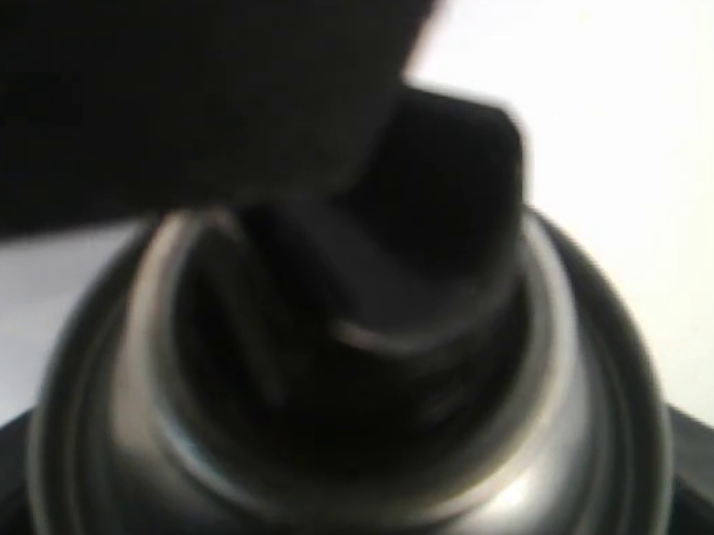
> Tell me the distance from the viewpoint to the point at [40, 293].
14.8 centimetres
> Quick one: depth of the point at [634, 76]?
26.1 centimetres
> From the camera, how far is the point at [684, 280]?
31.4 centimetres
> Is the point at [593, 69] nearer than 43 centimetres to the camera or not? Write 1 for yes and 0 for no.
1
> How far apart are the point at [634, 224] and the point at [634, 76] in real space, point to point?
5.9 centimetres
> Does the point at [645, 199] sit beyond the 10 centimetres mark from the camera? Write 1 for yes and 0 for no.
1
